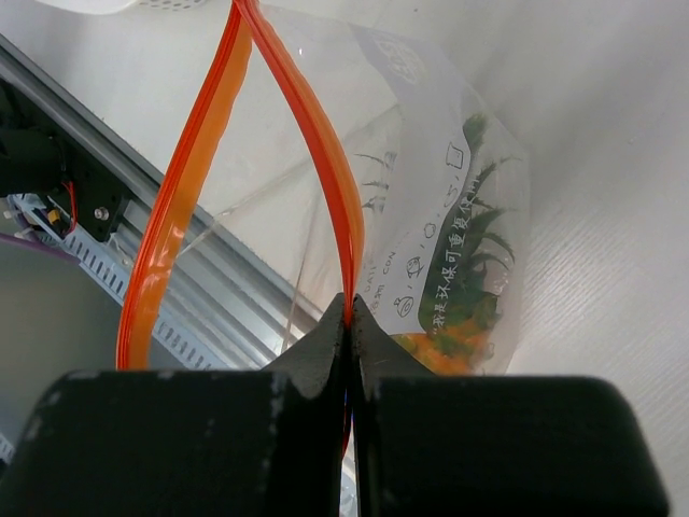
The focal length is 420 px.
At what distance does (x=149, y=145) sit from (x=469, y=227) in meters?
0.30

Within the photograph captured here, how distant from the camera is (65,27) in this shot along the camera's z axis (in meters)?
0.39

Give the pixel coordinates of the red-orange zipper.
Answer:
(324, 162)

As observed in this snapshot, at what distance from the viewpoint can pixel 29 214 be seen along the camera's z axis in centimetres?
42.6

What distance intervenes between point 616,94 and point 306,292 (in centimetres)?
26.3

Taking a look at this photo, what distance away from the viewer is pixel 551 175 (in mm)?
269

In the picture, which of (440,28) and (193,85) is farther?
(193,85)

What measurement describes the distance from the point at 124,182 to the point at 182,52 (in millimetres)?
131

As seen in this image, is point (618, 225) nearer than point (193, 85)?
Yes

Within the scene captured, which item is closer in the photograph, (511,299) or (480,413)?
(480,413)

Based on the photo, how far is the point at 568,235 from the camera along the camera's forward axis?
272 millimetres

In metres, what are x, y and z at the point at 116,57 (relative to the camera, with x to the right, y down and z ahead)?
(-0.220, -0.176, 0.375)

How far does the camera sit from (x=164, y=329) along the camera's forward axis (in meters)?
0.42

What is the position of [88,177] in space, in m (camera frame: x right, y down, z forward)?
(-0.258, -0.070, 0.392)

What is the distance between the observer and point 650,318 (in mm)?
265

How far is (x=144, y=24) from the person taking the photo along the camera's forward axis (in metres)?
0.36

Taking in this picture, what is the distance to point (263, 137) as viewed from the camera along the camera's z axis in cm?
34.5

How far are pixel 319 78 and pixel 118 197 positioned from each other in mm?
224
